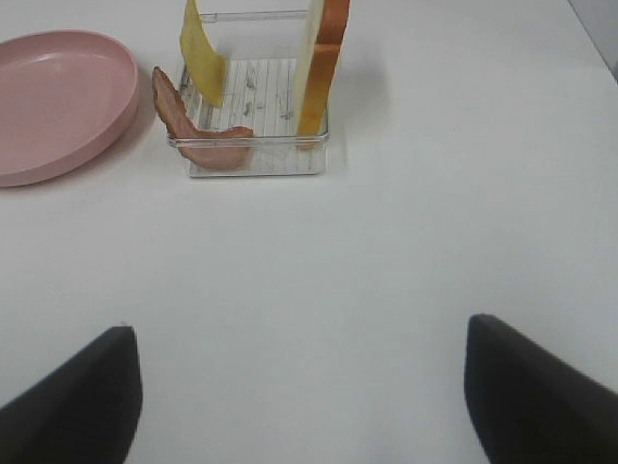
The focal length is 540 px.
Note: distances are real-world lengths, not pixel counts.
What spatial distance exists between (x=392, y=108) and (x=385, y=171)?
84mm

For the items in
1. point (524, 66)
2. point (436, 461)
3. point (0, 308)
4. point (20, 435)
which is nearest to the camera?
point (20, 435)

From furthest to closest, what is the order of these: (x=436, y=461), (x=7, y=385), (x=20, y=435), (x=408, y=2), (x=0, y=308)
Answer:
1. (x=408, y=2)
2. (x=0, y=308)
3. (x=7, y=385)
4. (x=436, y=461)
5. (x=20, y=435)

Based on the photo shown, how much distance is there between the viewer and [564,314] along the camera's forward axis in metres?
0.38

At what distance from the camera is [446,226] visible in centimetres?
43.2

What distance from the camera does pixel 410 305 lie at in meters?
0.39

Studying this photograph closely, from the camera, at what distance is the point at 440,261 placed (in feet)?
1.35

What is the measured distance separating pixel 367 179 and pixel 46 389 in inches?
15.57

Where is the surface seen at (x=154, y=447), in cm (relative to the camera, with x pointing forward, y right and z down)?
(33.7, -9.5, 13.2)

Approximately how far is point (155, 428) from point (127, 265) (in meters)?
0.13

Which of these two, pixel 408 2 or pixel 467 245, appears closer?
pixel 467 245

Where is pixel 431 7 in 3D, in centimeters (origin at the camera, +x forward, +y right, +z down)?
(62.3, 14.1, -25.8)

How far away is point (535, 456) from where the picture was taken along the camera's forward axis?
0.308 ft

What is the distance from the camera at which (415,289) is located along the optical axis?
398 millimetres

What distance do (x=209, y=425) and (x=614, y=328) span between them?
27.4 cm

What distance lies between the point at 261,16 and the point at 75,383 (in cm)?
51.5

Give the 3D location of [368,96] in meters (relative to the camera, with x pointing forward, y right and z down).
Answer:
(0.534, 0.059, -0.134)

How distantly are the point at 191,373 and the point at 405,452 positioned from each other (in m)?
0.14

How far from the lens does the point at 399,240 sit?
0.42 meters

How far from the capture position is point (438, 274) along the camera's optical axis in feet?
1.33

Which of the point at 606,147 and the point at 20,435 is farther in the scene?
the point at 606,147

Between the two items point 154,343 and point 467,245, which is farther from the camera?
point 467,245

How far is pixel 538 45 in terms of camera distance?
0.57m
